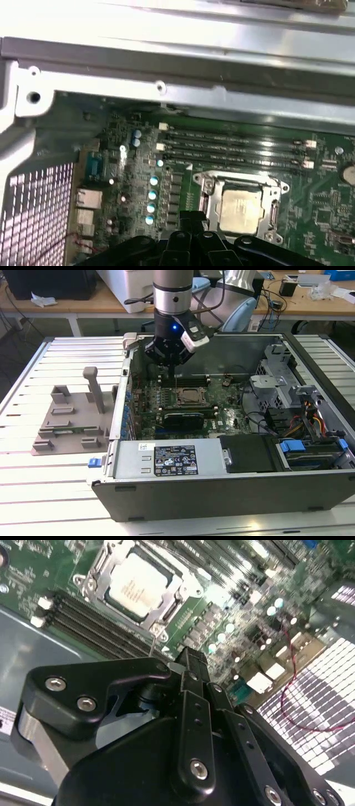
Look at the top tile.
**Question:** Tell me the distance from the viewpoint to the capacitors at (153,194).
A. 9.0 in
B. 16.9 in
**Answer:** A

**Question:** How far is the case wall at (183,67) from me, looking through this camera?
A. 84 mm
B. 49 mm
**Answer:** A

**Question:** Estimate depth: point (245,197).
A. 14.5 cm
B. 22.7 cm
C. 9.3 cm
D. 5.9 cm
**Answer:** B

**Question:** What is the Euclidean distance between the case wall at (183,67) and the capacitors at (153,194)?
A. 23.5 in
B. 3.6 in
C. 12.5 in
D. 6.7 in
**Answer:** D

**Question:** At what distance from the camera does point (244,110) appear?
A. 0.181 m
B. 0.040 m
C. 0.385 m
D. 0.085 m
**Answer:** D

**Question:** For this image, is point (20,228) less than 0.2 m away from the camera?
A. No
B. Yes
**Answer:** B

